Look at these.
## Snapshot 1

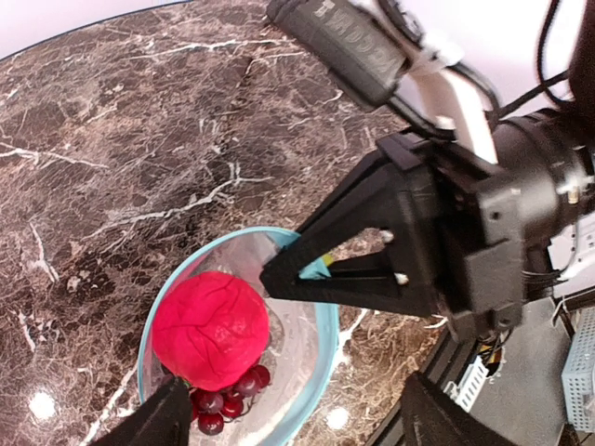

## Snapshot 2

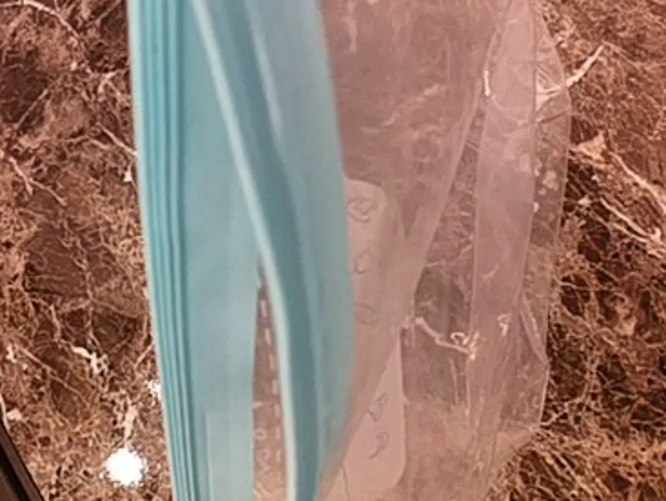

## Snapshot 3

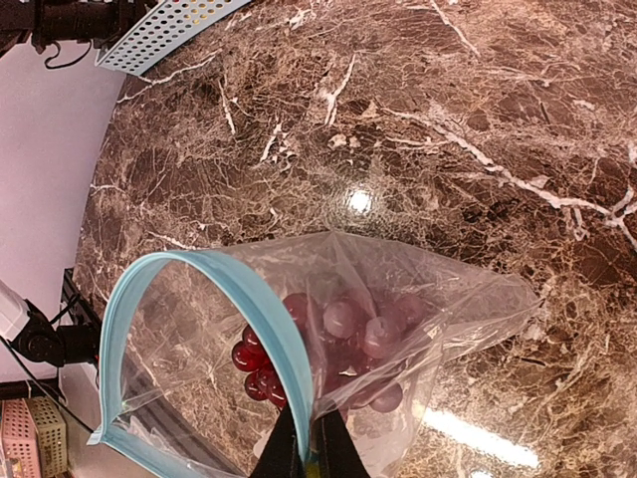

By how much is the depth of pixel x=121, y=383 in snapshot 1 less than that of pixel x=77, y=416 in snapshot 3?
29.5 centimeters
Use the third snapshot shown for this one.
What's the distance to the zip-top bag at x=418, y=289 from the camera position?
21.4 centimeters
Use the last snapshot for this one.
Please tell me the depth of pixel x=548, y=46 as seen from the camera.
17.8 centimeters
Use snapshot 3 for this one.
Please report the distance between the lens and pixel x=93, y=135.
55.0 centimeters
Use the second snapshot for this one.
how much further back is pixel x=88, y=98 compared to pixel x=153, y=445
9.3 centimeters
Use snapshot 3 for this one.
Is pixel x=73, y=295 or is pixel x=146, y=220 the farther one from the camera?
Pixel x=73, y=295
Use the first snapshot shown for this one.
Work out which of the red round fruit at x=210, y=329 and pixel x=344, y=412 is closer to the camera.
The red round fruit at x=210, y=329
